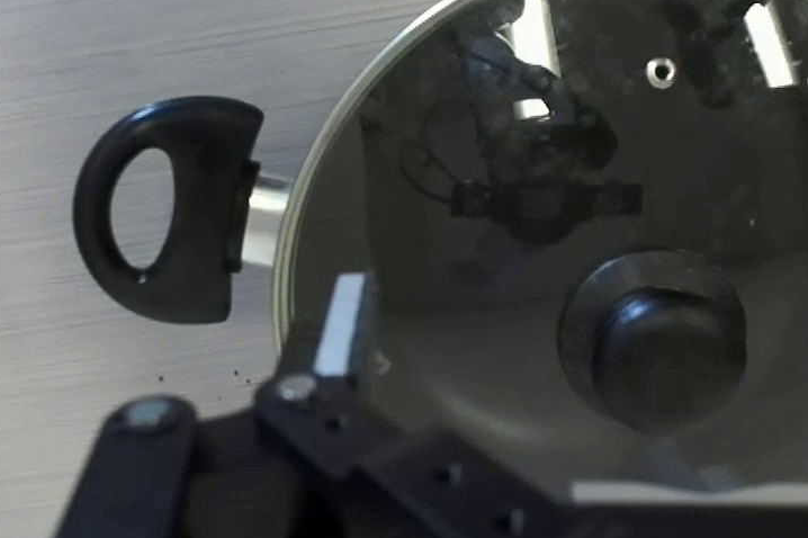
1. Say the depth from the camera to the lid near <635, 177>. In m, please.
0.281m, roughly.
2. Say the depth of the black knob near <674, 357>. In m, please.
0.255m, roughly.
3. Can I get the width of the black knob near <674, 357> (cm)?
6.0cm or so.
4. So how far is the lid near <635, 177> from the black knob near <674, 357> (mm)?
Roughly 63mm.
